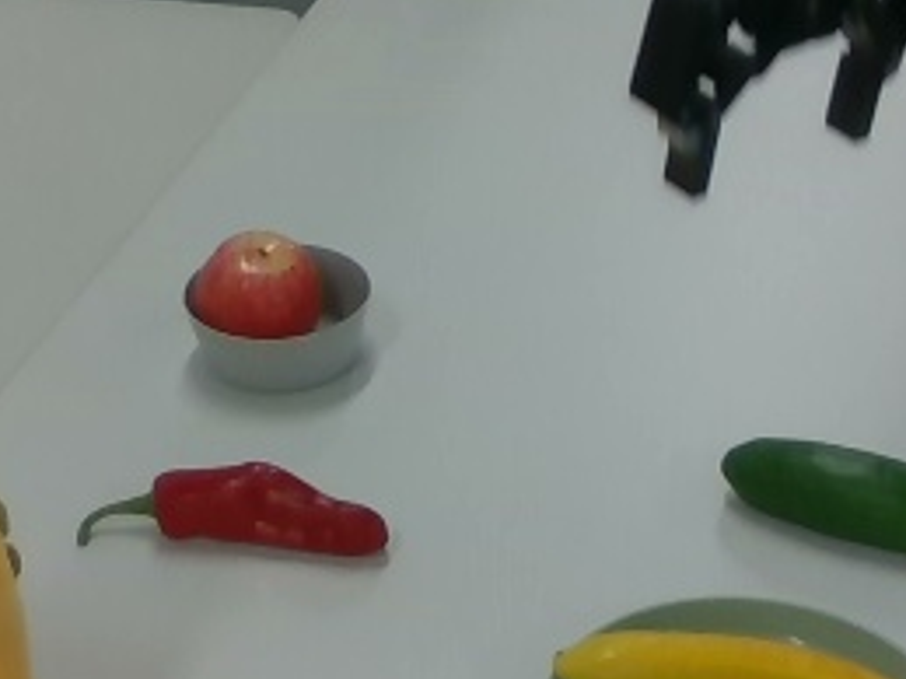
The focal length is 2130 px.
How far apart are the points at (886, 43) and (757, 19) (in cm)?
8.3
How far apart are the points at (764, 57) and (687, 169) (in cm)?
5.8
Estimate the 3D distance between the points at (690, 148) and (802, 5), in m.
0.073
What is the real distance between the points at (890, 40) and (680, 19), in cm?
12.1
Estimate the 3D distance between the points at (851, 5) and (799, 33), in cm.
2.4
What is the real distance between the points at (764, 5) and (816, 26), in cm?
3.7
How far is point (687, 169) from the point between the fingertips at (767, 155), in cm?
5.6
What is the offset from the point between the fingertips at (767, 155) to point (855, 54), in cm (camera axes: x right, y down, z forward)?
3.7, -4.3, -0.5
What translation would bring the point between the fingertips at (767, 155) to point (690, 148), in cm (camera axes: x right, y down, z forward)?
-4.2, 0.4, -4.2
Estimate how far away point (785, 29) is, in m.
0.860
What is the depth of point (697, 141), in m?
0.890
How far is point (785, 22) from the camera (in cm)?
85.7
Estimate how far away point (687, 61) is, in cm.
84.8
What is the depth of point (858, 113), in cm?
93.6
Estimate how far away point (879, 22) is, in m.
0.890
